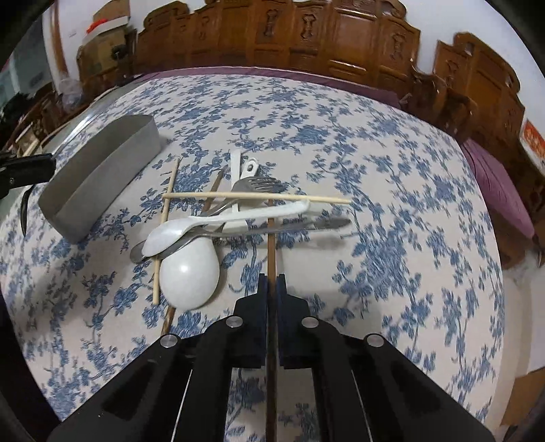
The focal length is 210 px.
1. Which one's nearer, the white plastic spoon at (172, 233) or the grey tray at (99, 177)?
the white plastic spoon
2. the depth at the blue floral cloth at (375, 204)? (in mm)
about 217 mm
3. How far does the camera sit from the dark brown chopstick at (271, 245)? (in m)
about 0.154 m
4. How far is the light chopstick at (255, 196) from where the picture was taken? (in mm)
about 180 mm
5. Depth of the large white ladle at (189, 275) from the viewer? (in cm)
about 14.4 cm
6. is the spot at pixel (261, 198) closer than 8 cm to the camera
no
